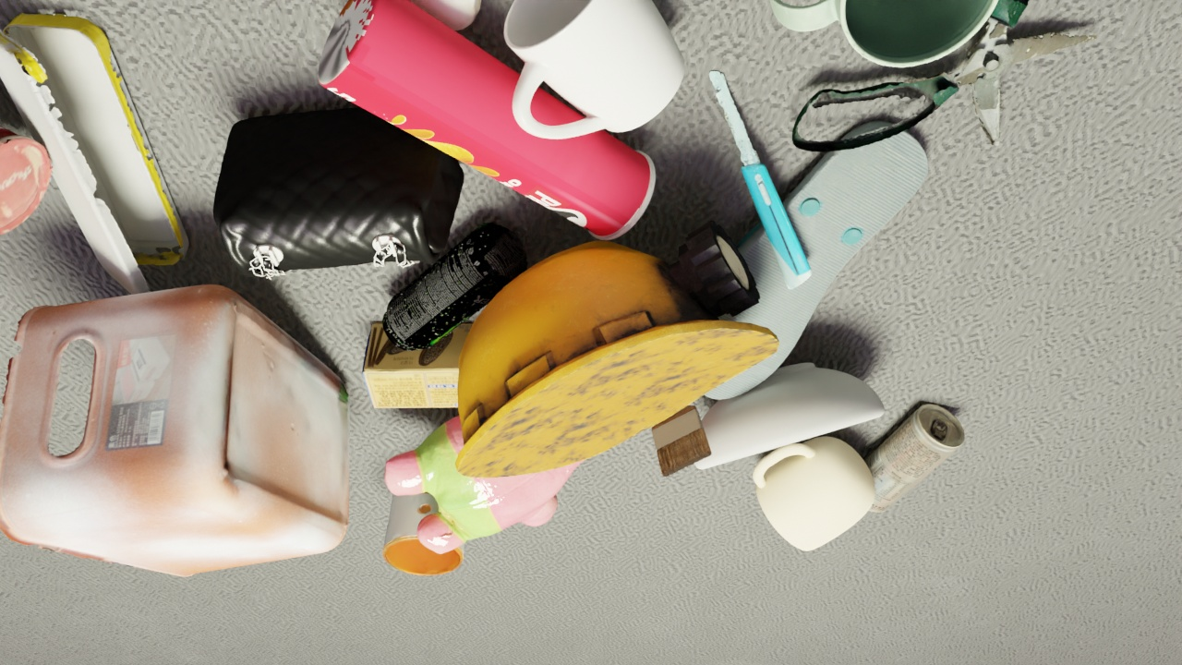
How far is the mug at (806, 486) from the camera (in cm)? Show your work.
Opposite edges: (766, 518), (863, 459)
Actual size ≈ 11.8 cm
Size in pixels = sqrt((863 - 766)^2 + (518 - 459)^2) = 114 px
Focal length ≈ 850 px
Depth = focal length * actual size / size in pixels = 850 * 11.8 / 114 = 88.0 cm
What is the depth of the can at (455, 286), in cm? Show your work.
Opposite edges: (390, 340), (517, 236)
Actual size ≈ 13.4 cm
Size in pixels = sqrt((517 - 390)^2 + (340 - 236)^2) = 164 px
Depth = focal length * actual size / size in pixels = 850 * 13.4 / 164 = 69.5 cm
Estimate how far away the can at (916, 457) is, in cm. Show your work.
Opposite edges: (871, 509), (963, 427)
Actual size ≈ 12.8 cm
Size in pixels = sqrt((963 - 871)^2 + (509 - 427)^2) = 123 px
Depth = focal length * actual size / size in pixels = 850 * 12.8 / 123 = 88.5 cm
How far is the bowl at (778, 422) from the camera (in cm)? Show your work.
Opposite edges: (695, 464), (884, 408)
Actual size ≈ 18.1 cm
Size in pixels = sqrt((884 - 695)^2 + (464 - 408)^2) = 197 px
Depth = focal length * actual size / size in pixels = 850 * 18.1 / 197 = 78.1 cm
